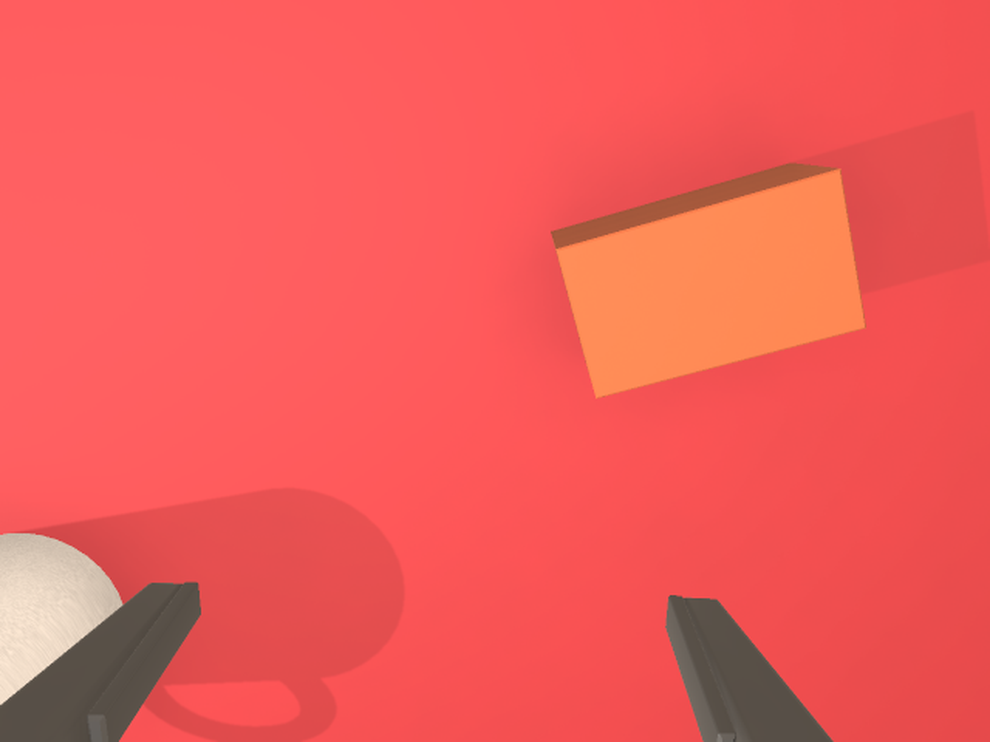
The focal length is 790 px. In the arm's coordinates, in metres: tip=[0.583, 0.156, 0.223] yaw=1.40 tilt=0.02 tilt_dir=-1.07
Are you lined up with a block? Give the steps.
Block: at (712, 277)
Spot straight below the gripper: (481, 342)
Error right in the picture ≈ 0.071 m
Error up in the picture ≈ 0.035 m
Picture right, in the arm's axes = (cos(yaw), sin(yaw)) = (cos(1.40), sin(1.40)) = (0.170, 0.985)
Picture up, in the arm's axes = (-sin(yaw), cos(yaw)) = (-0.985, 0.170)
Move = error right × picture right + error up × picture up = 0.071 × (0.170, 0.985) + 0.035 × (-0.985, 0.170) = (-0.022, 0.076) m
Goal = tip + move = (0.583, 0.156) + (-0.022, 0.076) = (0.561, 0.232) m
Length of the move = √((-0.022)² + 0.076²) = 0.079 m
Lined up (within 0.02 m)? 0.079 ≥ 0.02, so no
